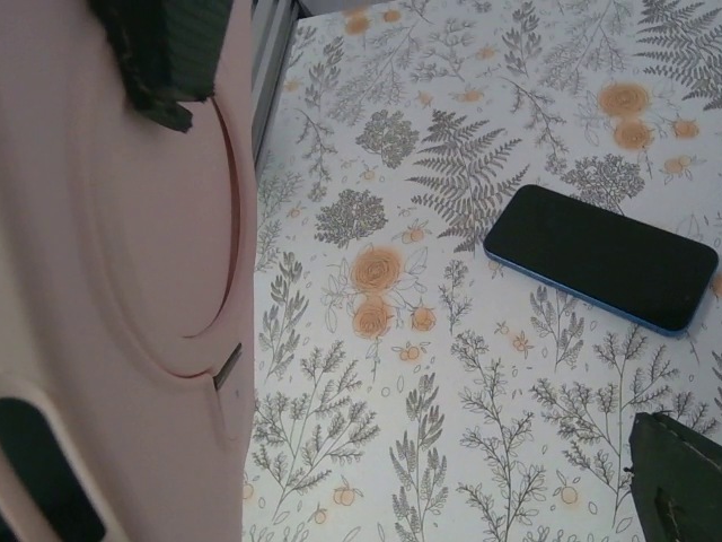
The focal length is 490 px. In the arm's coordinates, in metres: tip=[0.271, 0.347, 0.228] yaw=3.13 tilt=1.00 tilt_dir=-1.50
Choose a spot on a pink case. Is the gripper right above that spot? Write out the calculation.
Pink case: at (98, 211)
Spot straight below the gripper: (488, 529)
Offset right in the picture ≈ -0.025 m
Offset up in the picture ≈ 0.011 m
Picture right, in the arm's axes = (cos(yaw), sin(yaw)) = (cos(3.13), sin(3.13)) = (-1.000, 0.012)
Picture up, in the arm's axes = (-sin(yaw), cos(yaw)) = (-0.012, -1.000)
Move = offset right × picture right + offset up × picture up = -0.025 × (-1.000, 0.012) + 0.011 × (-0.012, -1.000) = (0.025, -0.011) m
Goal = tip + move = (0.271, 0.347) + (0.025, -0.011) = (0.296, 0.336) m
Length of the move = √(0.025² + (-0.011)²) = 0.027 m
Lined up (within 0.02 m)? 0.027 ≥ 0.02, so no
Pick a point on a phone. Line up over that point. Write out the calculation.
Phone: at (607, 259)
Spot straight below the gripper: (488, 529)
Offset right in the picture ≈ 0.093 m
Offset up in the picture ≈ 0.163 m
Picture right, in the arm's axes = (cos(yaw), sin(yaw)) = (cos(3.13), sin(3.13)) = (-1.000, 0.012)
Picture up, in the arm's axes = (-sin(yaw), cos(yaw)) = (-0.012, -1.000)
Move = offset right × picture right + offset up × picture up = 0.093 × (-1.000, 0.012) + 0.163 × (-0.012, -1.000) = (-0.095, -0.162) m
Goal = tip + move = (0.271, 0.347) + (-0.095, -0.162) = (0.176, 0.185) m
Length of the move = √((-0.095)² + (-0.162)²) = 0.188 m
Already lined up (within 0.02 m)? 0.188 ≥ 0.02, so no
